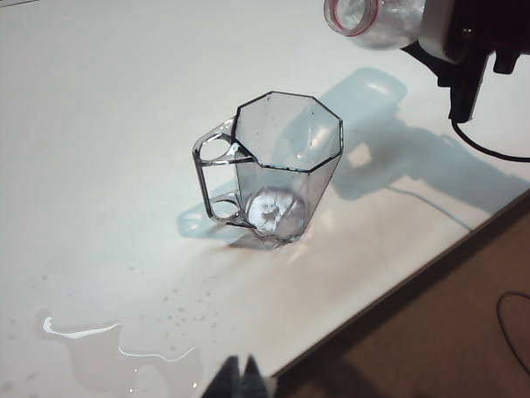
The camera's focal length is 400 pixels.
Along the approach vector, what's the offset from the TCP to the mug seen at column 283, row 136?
10.0 inches.
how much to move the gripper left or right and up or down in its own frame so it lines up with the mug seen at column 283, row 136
0.4 inches to the right and 1.0 inches down.
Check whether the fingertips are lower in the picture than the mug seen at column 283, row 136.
Yes.
